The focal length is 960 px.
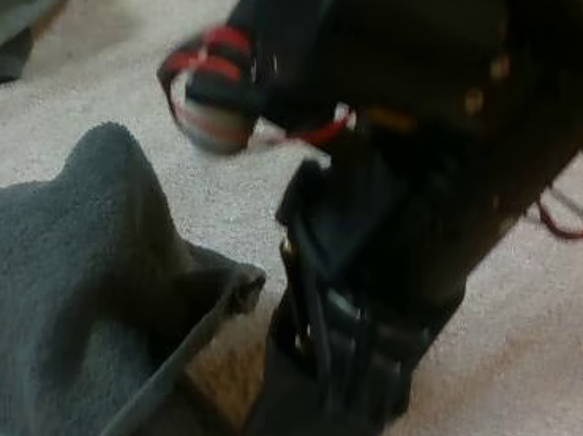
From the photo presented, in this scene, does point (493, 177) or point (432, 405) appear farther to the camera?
point (432, 405)

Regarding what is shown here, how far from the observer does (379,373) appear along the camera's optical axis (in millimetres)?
291

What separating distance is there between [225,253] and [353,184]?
19.9 cm

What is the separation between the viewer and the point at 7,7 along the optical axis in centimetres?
52.0

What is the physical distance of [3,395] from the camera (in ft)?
1.186

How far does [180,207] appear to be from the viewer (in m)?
0.487

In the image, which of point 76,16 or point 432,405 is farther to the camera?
point 76,16

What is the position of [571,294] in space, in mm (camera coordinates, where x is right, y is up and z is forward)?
(143, -40, 502)

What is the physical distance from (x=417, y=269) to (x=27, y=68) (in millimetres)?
330

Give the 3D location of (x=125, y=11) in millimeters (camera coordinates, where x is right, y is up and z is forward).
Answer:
(-102, 127, 599)

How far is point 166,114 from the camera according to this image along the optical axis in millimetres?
536

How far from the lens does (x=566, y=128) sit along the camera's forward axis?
0.818 ft

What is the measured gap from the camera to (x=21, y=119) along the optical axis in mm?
507

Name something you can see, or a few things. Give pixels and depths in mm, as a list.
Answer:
- towel (41, 332): 344 mm

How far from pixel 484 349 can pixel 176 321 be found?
16.4 centimetres

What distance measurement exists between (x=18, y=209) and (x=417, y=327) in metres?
0.165

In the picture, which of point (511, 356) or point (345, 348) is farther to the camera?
point (511, 356)

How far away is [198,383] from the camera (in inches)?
16.39
